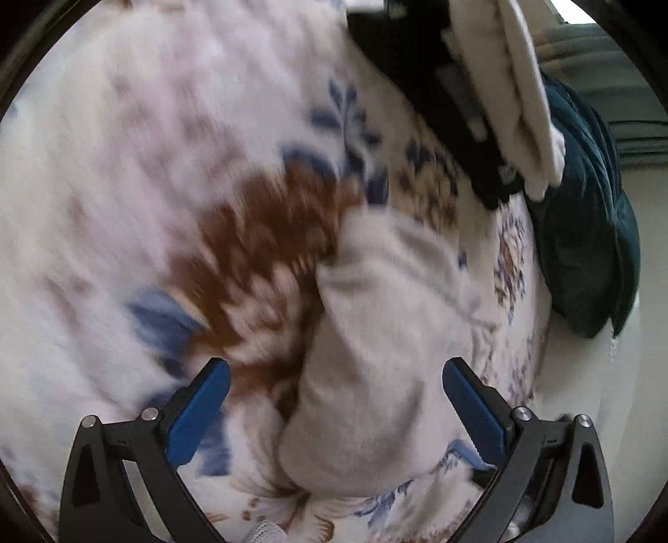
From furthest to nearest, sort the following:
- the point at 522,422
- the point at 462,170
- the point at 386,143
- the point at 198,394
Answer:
1. the point at 462,170
2. the point at 386,143
3. the point at 198,394
4. the point at 522,422

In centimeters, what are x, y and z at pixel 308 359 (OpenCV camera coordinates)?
(-1.4, 4.0, 13.0)

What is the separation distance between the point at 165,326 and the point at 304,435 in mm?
90

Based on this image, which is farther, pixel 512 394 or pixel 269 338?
pixel 512 394

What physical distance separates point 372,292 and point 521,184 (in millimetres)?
303

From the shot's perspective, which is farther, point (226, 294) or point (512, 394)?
point (512, 394)

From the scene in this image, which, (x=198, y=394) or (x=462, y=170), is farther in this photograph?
(x=462, y=170)

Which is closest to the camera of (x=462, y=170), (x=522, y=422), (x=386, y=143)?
(x=522, y=422)

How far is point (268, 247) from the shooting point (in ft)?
0.429

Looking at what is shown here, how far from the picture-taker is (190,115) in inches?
3.89

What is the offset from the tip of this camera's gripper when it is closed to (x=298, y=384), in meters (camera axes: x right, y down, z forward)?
(-0.022, 0.026, 0.013)

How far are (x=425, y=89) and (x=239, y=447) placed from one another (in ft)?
1.145

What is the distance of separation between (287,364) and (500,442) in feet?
0.376

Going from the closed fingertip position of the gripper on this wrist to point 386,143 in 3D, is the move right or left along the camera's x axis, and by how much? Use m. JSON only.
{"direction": "right", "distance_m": 0.043}

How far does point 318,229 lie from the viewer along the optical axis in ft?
0.486

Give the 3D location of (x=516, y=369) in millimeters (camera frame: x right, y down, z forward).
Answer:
(385, 182, 421)

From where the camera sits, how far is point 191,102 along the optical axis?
0.097 m

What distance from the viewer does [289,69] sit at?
13.2 centimetres

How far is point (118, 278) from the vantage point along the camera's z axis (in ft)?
0.281

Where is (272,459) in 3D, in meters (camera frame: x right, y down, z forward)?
(-0.039, 0.111, 0.130)

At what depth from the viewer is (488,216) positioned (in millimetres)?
322

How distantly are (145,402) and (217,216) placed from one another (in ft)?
0.331

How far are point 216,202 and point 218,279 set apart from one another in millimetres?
38

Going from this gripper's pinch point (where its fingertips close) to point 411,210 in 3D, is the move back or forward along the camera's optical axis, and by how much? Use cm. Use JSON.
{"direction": "forward", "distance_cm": 7.3}

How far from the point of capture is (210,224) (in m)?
0.112

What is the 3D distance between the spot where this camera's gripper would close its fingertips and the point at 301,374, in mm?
31

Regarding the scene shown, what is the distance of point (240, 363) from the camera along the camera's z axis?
4.81 inches
